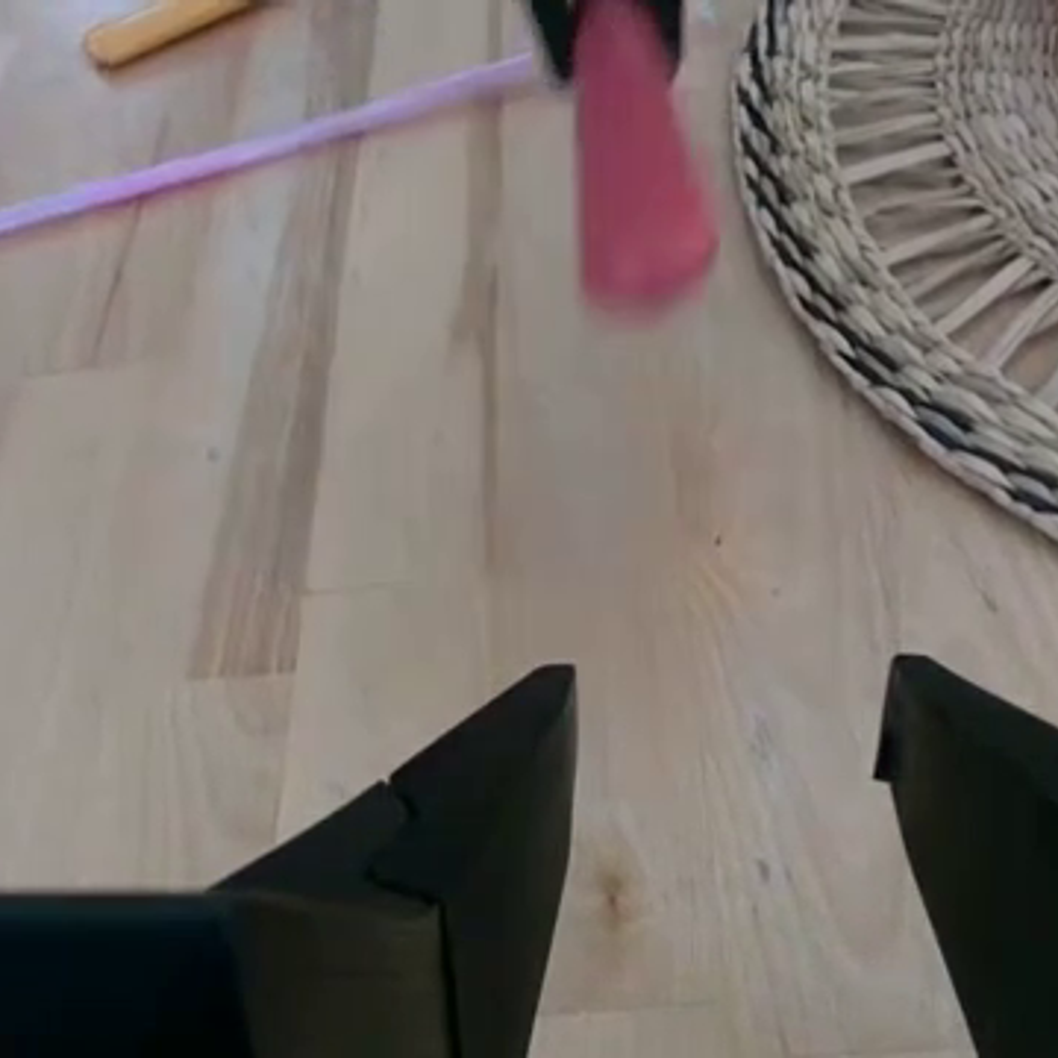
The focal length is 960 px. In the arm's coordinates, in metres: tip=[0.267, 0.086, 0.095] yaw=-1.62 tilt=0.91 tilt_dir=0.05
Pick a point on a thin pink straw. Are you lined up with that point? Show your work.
Thin pink straw: pixel (504, 74)
Spot straight below the gripper: (741, 877)
Offset right in the picture ≈ -0.067 m
Offset up in the picture ≈ 0.265 m
Picture right, in the arm's axes = (cos(yaw), sin(yaw)) = (cos(-1.62), sin(-1.62)) = (-0.049, -0.999)
Picture up, in the arm's axes = (-sin(yaw), cos(yaw)) = (0.999, -0.049)
Move = offset right × picture right + offset up × picture up = -0.067 × (-0.049, -0.999) + 0.265 × (0.999, -0.049) = (0.268, 0.054) m
Goal = tip + move = (0.267, 0.086) + (0.268, 0.054) = (0.535, 0.140) m
Distance to move = √(0.268² + 0.054²) = 0.273 m
Lined up (within 0.02 m)? 0.273 ≥ 0.02, so no
